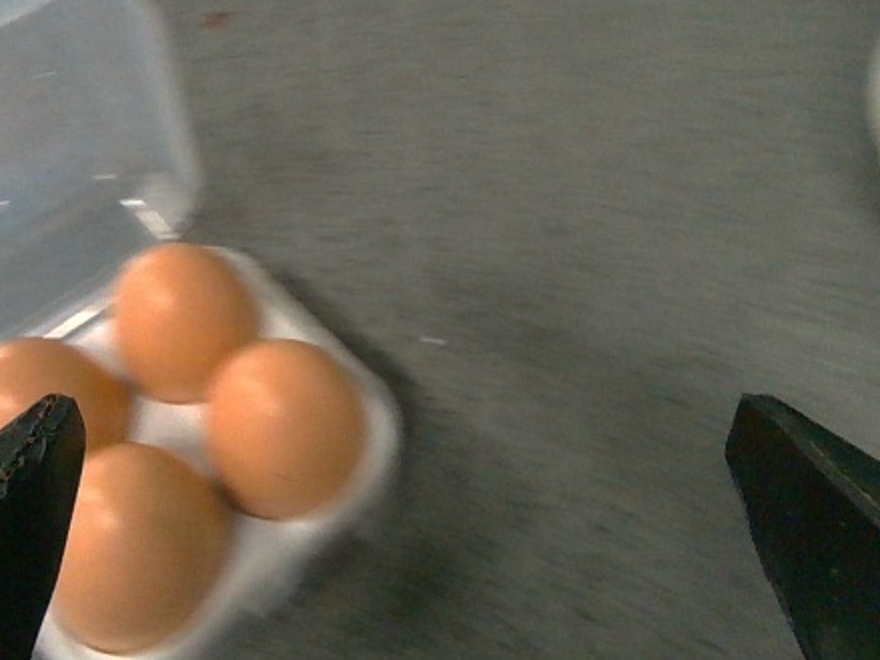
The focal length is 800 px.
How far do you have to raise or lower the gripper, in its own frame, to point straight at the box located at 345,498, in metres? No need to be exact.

down: 0.08 m

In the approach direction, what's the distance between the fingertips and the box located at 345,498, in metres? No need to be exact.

0.06 m

